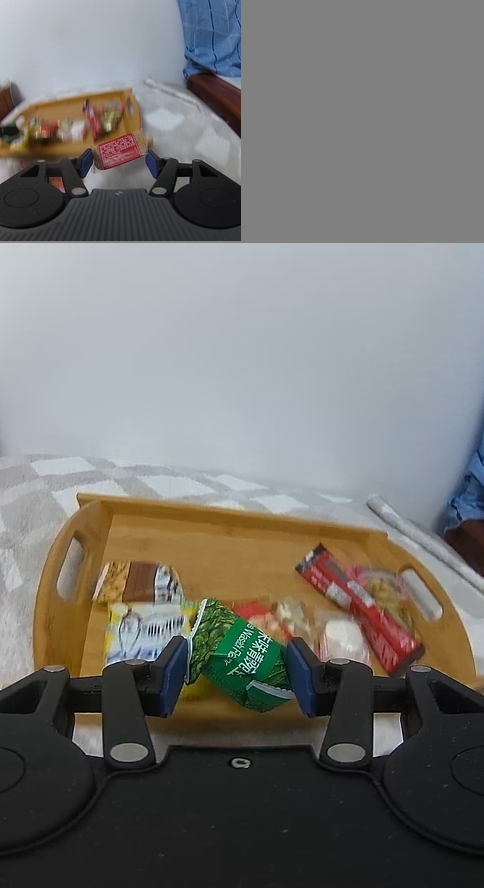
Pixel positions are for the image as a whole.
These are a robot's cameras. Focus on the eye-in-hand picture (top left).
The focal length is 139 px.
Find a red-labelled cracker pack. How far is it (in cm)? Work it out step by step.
Pixel: (121, 153)
Endpoints: (115, 138), (124, 163)
Apparent size = sqrt((124 - 115)^2 + (163 - 138)^2) = 27 px
Real size ≈ 2.8 cm
Distance from the camera = focal length * real size / apparent size = 139 * 2.8 / 27 = 14.4 cm
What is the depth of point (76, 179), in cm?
6.7
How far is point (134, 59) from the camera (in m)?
0.606
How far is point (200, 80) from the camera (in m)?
0.485
